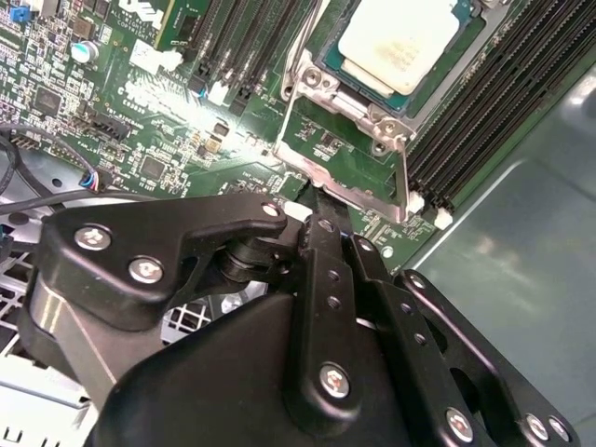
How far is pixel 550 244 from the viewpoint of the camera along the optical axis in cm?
15.8

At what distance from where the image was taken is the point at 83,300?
0.219ft

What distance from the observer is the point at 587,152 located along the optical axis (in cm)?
16.1

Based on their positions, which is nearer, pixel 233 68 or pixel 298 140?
pixel 233 68

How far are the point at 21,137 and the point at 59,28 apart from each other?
63mm

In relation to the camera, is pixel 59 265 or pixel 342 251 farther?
pixel 342 251

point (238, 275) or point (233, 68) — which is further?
point (233, 68)

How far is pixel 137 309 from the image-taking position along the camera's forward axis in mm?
66

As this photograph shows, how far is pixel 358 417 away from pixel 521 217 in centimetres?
15.3

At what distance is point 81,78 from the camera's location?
178 mm

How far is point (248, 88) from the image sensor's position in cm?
17.7

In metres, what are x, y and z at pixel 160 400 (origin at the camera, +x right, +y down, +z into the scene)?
(-0.020, 0.026, 0.053)

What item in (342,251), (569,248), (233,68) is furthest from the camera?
(233,68)

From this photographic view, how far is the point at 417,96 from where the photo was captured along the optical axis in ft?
0.591

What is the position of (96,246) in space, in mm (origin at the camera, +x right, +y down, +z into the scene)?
(-38, 5, 70)

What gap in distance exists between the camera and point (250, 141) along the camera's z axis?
7.69 inches

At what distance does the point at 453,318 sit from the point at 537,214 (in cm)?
9.6

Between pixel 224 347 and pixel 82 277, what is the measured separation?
0.093 ft

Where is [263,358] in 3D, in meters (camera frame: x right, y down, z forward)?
(-0.006, 0.026, 0.069)

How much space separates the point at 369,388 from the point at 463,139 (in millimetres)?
160

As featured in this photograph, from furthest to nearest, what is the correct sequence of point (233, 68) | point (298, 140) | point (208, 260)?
point (298, 140) > point (233, 68) > point (208, 260)

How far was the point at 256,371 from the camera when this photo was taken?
6.6 centimetres
